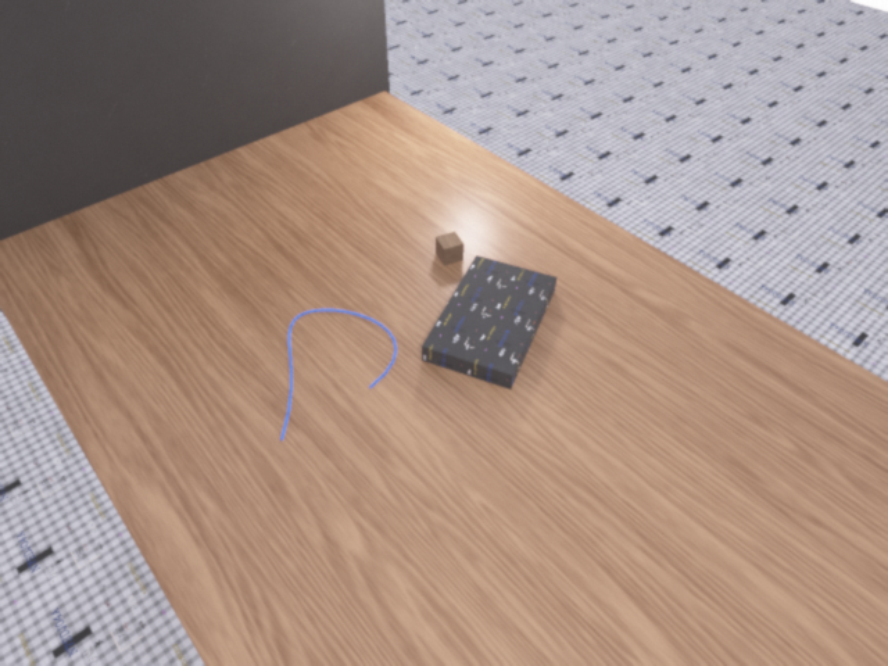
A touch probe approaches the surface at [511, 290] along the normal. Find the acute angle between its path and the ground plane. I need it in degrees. 90°
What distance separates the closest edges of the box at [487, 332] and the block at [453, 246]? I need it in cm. 2.7 centimeters
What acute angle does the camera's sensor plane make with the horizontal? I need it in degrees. 43°
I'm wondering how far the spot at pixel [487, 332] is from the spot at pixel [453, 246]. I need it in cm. 17.0 centimeters
